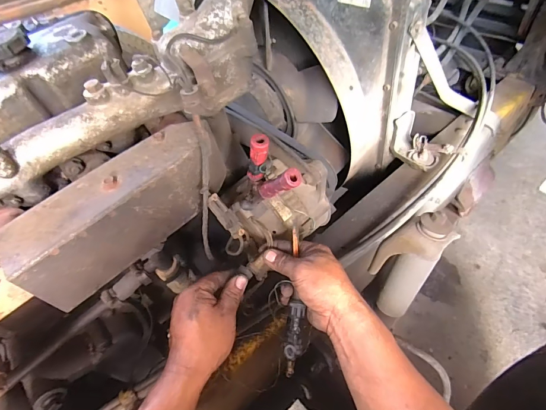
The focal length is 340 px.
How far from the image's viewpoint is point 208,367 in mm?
370

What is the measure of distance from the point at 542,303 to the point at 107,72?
1.778 metres

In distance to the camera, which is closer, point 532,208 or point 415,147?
point 415,147

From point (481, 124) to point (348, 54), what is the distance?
36.0 centimetres

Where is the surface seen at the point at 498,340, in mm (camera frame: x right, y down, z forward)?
(923, 553, 1375)

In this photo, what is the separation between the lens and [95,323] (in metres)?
0.576

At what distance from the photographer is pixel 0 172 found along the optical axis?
0.367 meters

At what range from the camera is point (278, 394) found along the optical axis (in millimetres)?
874

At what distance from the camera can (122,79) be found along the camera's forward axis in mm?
406

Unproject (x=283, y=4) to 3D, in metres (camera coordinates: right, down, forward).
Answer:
(0.019, -0.363, 0.609)

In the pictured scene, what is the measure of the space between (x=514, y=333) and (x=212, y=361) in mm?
1502

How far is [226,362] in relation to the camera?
21.06 inches

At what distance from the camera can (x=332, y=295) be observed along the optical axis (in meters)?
0.392

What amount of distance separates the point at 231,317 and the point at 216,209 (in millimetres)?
140

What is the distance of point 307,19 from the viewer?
0.609 metres

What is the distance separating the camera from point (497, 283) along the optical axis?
1468 mm

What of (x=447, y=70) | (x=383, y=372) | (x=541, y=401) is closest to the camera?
(x=383, y=372)

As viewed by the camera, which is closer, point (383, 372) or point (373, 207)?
point (383, 372)

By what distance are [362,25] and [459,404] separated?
1.408m

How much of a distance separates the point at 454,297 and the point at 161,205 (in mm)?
1479

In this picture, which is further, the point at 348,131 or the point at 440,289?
the point at 440,289

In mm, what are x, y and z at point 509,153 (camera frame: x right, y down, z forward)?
(1229, -270, 1745)

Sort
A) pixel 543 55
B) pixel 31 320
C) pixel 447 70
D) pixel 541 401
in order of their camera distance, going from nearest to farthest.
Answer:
pixel 31 320 → pixel 541 401 → pixel 543 55 → pixel 447 70
